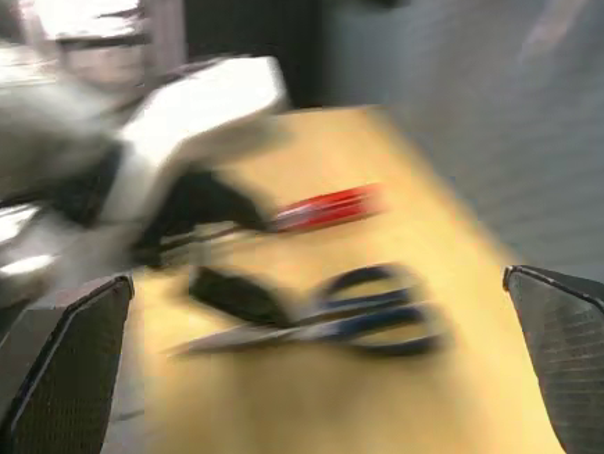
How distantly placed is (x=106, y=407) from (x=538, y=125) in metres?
0.378

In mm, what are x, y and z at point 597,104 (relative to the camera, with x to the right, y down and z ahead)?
(179, -74, 341)

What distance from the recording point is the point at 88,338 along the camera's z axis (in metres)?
0.081

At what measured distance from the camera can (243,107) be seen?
218mm

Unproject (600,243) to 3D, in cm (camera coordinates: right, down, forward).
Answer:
(18.5, 1.1, 34.8)

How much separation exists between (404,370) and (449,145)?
0.815 feet

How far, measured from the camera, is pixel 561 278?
9.4 cm

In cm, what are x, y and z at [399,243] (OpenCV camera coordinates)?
(7.6, 1.4, 43.7)

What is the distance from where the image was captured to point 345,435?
0.295m

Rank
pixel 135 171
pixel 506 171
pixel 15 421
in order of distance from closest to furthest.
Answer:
pixel 15 421, pixel 135 171, pixel 506 171

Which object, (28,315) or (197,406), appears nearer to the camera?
(28,315)

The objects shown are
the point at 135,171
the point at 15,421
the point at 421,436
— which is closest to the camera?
the point at 15,421

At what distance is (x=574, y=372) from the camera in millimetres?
84

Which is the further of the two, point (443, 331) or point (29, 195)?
point (443, 331)

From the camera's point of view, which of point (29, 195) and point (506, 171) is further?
point (506, 171)

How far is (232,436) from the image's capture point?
290 mm

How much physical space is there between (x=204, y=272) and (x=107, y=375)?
20.0 cm

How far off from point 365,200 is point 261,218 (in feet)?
0.741

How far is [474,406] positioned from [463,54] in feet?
0.991

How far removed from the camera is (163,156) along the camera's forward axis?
221 mm

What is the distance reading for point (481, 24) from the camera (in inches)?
17.79

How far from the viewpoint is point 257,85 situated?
0.224 metres
